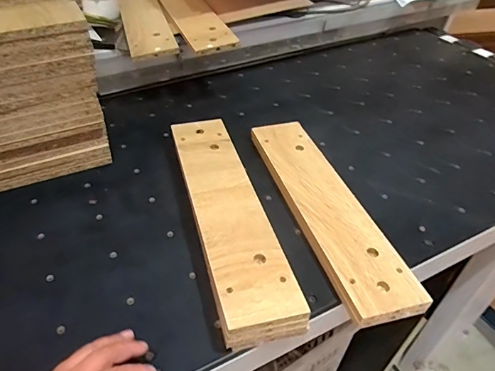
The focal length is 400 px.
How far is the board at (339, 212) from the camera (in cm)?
58.8
